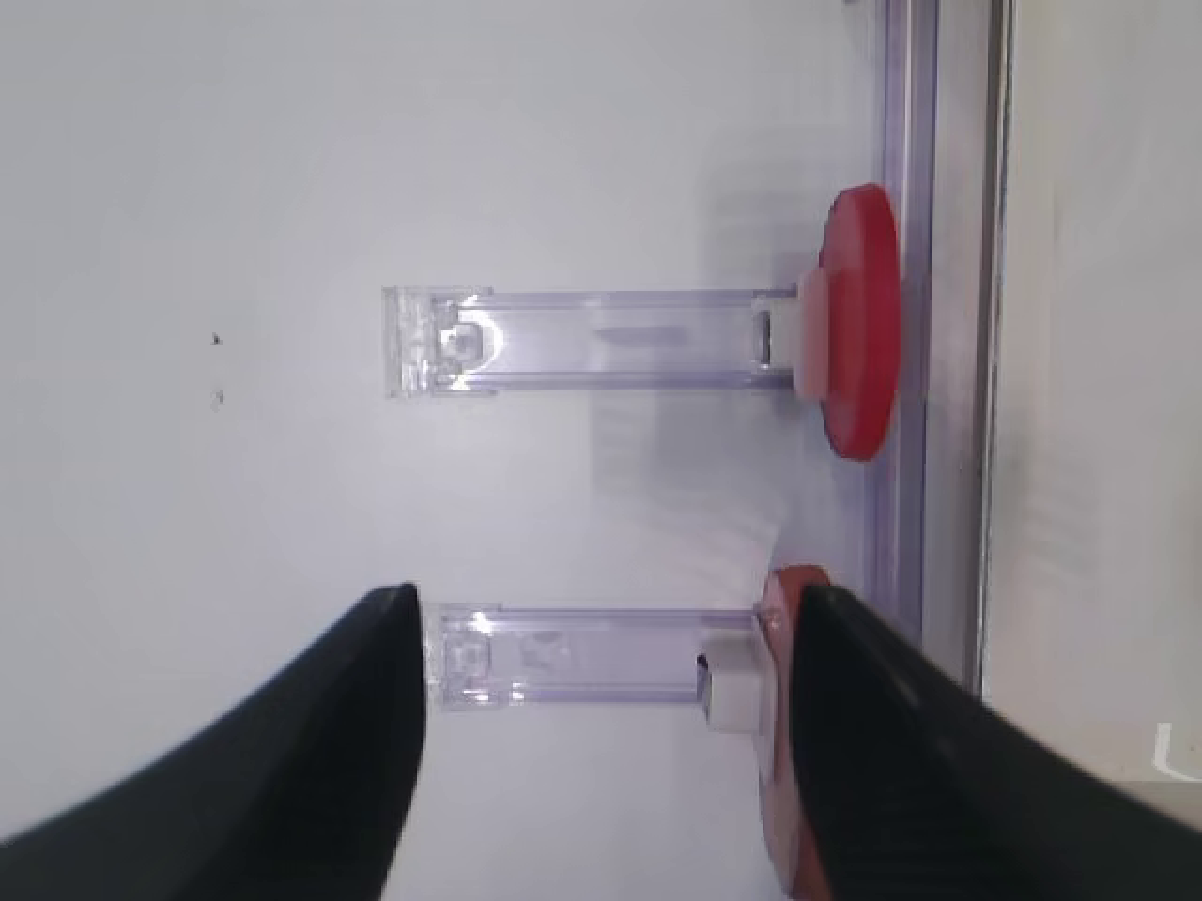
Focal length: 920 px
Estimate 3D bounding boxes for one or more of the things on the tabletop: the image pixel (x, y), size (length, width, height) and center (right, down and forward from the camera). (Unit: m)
clear plastic tube with red cap: [834, 340], [0.156, 0.071, 0.083], [0.000, -0.038, 0.278] m

